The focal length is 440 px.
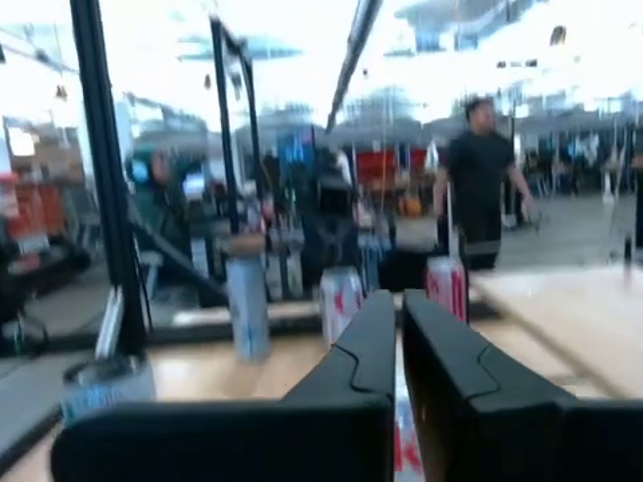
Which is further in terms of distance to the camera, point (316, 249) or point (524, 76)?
point (524, 76)

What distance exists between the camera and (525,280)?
1.556 feet

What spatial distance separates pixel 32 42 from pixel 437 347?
16.001 ft

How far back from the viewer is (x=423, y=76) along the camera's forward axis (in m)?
4.749

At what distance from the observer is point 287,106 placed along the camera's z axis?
170.61 inches

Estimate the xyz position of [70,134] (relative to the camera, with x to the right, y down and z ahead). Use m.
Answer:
(-2.296, -0.979, 4.098)

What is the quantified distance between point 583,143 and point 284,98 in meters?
3.389

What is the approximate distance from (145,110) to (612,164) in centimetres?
491.5

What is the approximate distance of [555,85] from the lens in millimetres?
4682

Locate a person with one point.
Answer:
(476, 173)

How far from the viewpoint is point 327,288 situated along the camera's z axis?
0.652 metres

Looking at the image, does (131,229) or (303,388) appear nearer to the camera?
(303,388)

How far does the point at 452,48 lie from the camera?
4.695 m

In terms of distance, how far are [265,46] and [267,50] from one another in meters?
0.038

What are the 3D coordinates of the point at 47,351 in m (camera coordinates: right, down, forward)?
(-0.487, 0.197, 0.802)

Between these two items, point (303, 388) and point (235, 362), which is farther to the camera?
point (235, 362)

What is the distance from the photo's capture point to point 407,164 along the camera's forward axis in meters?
4.869

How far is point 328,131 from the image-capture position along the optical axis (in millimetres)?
4719
